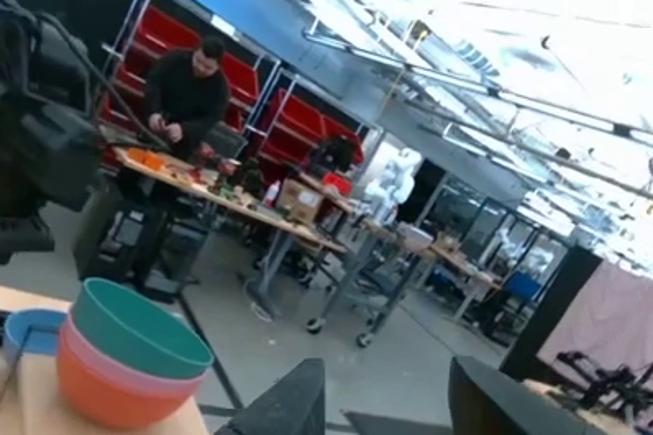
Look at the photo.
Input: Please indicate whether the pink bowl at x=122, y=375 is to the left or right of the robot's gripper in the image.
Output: Left
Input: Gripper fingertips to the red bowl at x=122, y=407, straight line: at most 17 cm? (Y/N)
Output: N
